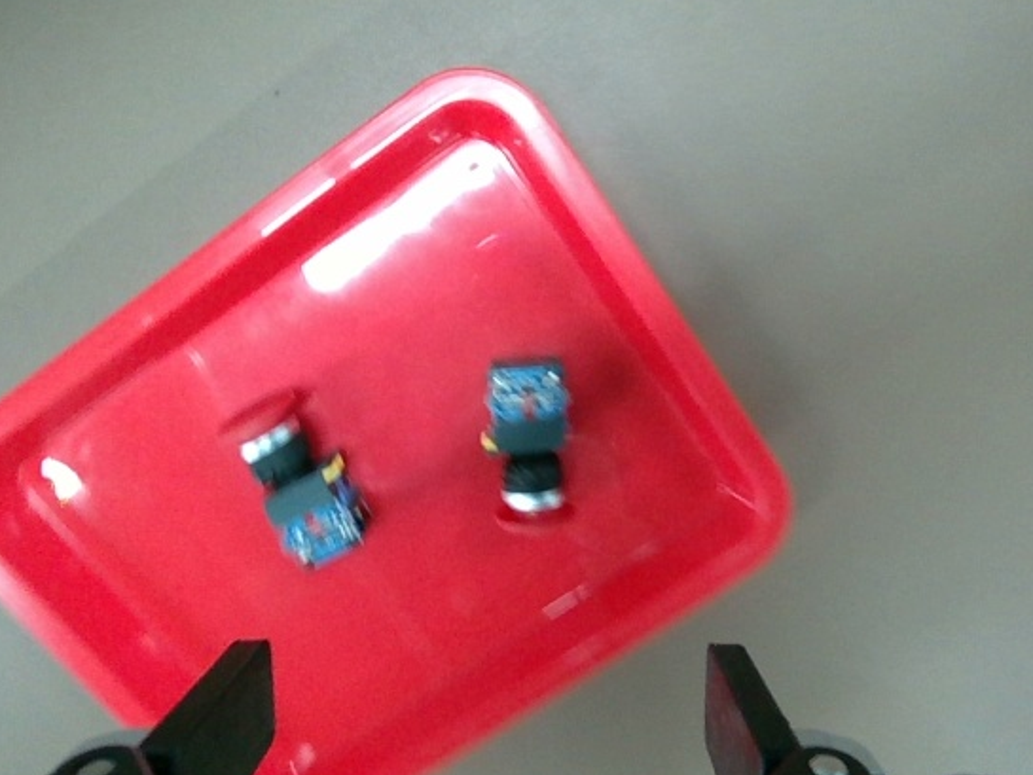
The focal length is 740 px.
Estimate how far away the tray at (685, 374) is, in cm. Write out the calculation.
Physical size ≈ 33.2 cm
Edge pixels: (95, 694), (655, 274)
Size in pixels = √((655 - 95)² + (694 - 274)²) = 700 px
Distance = focal length × physical size / size in pixels = 740 × 33.2 / 700 = 35.1 cm
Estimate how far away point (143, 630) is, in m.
0.378
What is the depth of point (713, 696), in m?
0.143
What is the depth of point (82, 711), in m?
0.398
